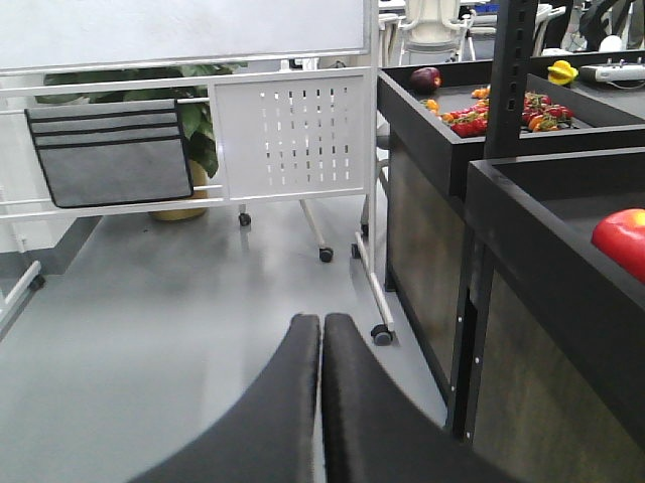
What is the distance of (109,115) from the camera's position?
1370mm

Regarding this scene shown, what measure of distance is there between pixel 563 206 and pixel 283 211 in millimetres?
1782

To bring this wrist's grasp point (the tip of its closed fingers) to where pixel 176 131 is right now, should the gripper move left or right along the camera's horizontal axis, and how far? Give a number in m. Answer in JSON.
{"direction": "left", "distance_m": 0.402}

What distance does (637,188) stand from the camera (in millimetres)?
832

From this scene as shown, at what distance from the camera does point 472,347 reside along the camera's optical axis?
3.426 feet

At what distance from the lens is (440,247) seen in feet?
3.706

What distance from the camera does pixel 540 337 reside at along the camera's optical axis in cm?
71.1

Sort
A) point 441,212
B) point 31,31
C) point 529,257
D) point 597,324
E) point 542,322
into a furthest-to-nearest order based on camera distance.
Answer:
point 31,31, point 441,212, point 542,322, point 529,257, point 597,324

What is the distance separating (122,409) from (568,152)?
1.248 metres

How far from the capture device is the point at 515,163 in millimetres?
770

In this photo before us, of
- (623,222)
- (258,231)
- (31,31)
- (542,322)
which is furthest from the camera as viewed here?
(258,231)

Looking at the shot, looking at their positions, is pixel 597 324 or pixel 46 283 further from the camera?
pixel 46 283

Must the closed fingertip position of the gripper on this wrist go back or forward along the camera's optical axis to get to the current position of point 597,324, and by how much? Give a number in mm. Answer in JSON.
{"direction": "forward", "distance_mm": 382}

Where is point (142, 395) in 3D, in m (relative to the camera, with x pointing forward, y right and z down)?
(1.395, -0.492, 0.478)

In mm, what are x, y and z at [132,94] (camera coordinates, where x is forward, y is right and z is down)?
(1413, -527, -369)

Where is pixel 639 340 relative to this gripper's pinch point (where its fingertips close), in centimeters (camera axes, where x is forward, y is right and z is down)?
(32.2, 28.2, 7.3)

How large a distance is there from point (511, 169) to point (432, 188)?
0.385 meters

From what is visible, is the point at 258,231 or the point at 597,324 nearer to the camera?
the point at 597,324

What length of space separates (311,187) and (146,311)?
74.7cm

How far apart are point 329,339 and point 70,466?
136.6 centimetres

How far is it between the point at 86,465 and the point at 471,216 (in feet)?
3.516

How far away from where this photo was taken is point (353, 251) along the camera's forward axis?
2.026 m

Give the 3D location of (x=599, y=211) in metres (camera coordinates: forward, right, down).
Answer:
(0.765, 0.427, -0.020)

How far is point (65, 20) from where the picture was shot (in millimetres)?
1278

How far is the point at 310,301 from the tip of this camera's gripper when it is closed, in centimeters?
166.7

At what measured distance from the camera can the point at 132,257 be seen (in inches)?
82.62

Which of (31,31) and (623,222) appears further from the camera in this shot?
(31,31)
